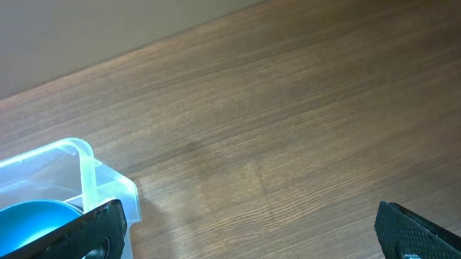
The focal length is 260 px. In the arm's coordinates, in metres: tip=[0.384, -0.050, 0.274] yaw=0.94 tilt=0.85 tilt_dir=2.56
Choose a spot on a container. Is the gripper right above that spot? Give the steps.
Container: at (54, 173)
Spot straight below the gripper: (267, 229)
Gap right in the image ≈ -0.256 m
Gap up in the image ≈ 0.058 m
Image right, in the arm's axes = (cos(yaw), sin(yaw)) = (cos(0.94), sin(0.94)) = (0.590, 0.808)
Image up, in the arm's axes = (-sin(yaw), cos(yaw)) = (-0.808, 0.590)
Move = gap right * image right + gap up * image up = -0.256 * (0.590, 0.808) + 0.058 * (-0.808, 0.590) = (-0.198, -0.173) m
Goal = tip + move = (0.384, -0.050) + (-0.198, -0.173) = (0.186, -0.223) m
Length of the move = sqrt((-0.198)^2 + (-0.173)^2) = 0.263 m
Lined up (within 0.02 m)? 0.263 >= 0.02, so no
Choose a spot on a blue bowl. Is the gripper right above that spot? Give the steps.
Blue bowl: at (31, 218)
Spot straight below the gripper: (267, 229)
Gap right in the image ≈ -0.299 m
Gap up in the image ≈ 0.008 m
Image right, in the arm's axes = (cos(yaw), sin(yaw)) = (cos(0.94), sin(0.94)) = (0.590, 0.808)
Image up, in the arm's axes = (-sin(yaw), cos(yaw)) = (-0.808, 0.590)
Move = gap right * image right + gap up * image up = -0.299 * (0.590, 0.808) + 0.008 * (-0.808, 0.590) = (-0.183, -0.237) m
Goal = tip + move = (0.384, -0.050) + (-0.183, -0.237) = (0.201, -0.287) m
Length of the move = sqrt((-0.183)^2 + (-0.237)^2) = 0.299 m
Lined up (within 0.02 m)? 0.299 >= 0.02, so no
